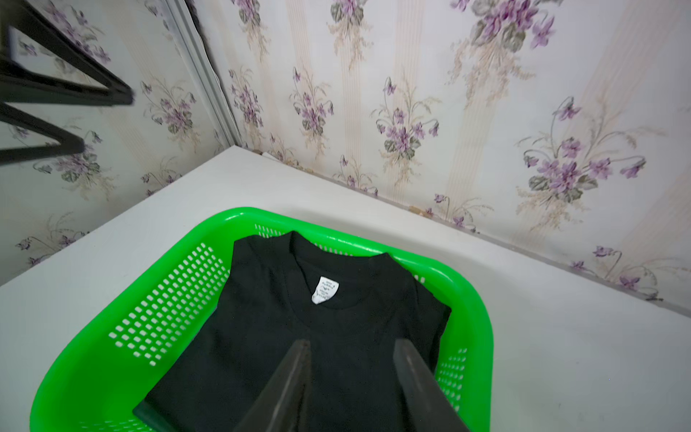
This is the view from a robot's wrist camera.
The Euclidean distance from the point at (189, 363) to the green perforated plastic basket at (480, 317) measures 0.31 m.
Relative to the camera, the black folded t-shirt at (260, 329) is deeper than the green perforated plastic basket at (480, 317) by 0.06 m.
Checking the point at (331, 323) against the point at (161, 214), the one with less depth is the point at (331, 323).
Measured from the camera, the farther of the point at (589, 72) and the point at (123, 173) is the point at (123, 173).
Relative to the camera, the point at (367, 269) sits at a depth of 0.29 m.
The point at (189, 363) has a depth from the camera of 0.27 m.
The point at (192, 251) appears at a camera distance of 0.32 m.
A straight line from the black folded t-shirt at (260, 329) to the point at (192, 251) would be 0.14 m long.
